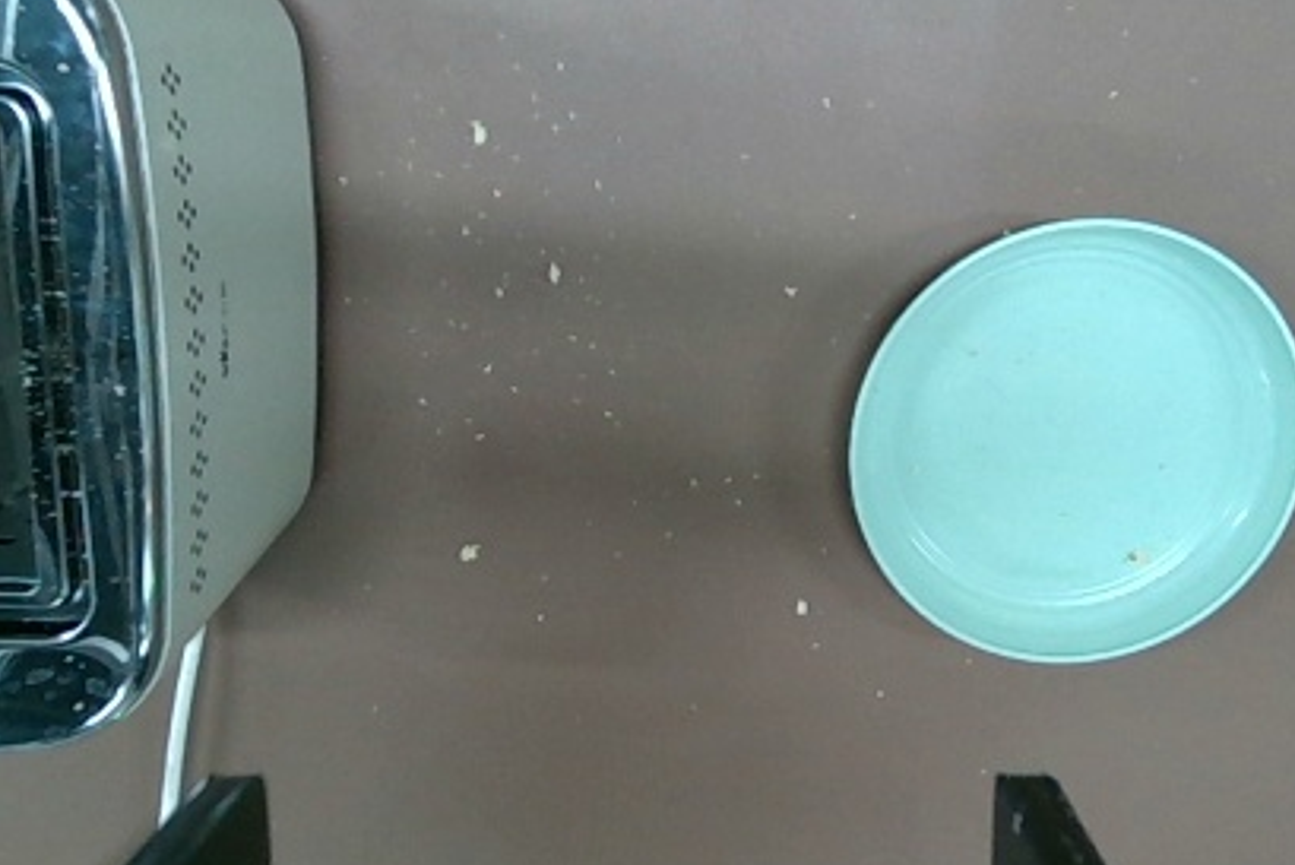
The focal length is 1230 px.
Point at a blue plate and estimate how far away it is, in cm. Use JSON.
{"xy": [1078, 432], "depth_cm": 53.9}
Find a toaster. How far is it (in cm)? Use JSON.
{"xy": [45, 115], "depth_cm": 32.2}
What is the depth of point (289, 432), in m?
0.480
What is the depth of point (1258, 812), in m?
0.593
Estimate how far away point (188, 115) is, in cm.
36.5
